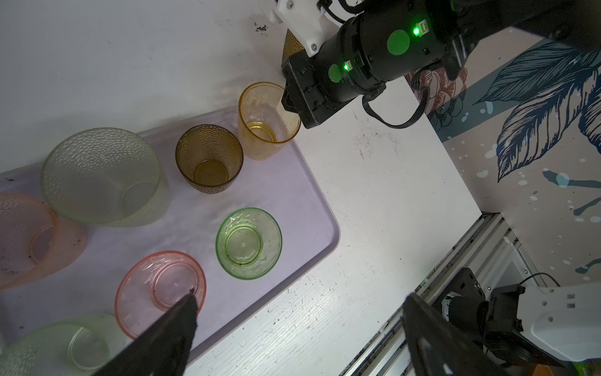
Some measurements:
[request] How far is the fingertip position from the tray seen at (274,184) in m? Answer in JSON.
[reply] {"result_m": 0.262}
